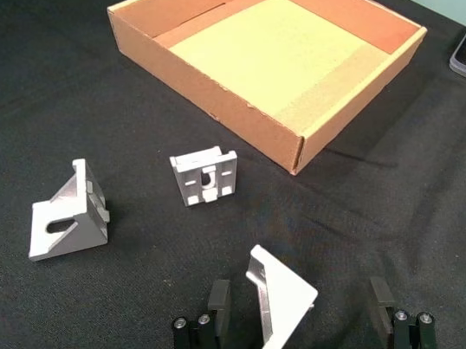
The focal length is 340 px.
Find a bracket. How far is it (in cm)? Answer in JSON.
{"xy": [209, 181], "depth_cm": 21.8}
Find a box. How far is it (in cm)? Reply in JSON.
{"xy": [282, 52], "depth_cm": 33.0}
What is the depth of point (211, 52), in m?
0.316
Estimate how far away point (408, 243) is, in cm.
22.7
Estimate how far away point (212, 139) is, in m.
0.257
